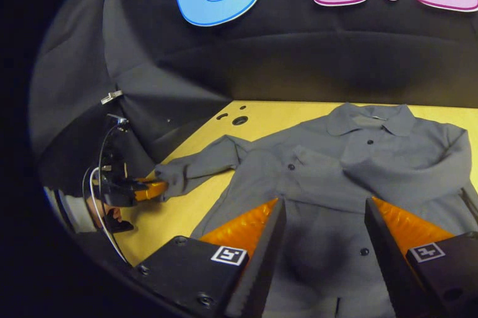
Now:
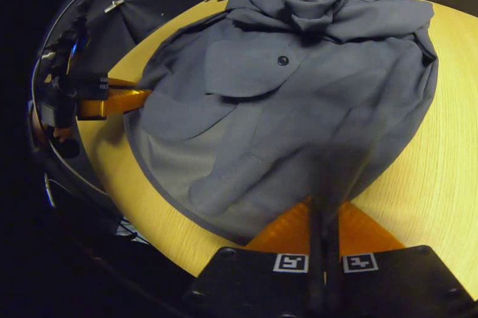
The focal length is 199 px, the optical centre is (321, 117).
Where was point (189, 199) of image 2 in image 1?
out of view
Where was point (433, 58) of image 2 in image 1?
out of view
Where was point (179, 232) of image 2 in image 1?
out of view
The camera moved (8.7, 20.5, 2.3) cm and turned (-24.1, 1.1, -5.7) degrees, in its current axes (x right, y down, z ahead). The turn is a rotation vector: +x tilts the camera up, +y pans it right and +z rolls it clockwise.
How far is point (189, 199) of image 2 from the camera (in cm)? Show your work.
In image 1: out of view, so can't triangulate
Depth by eye ≈ 12.8 cm
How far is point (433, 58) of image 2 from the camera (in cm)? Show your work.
In image 1: out of view, so can't triangulate
Depth by eye ≈ 22.4 cm
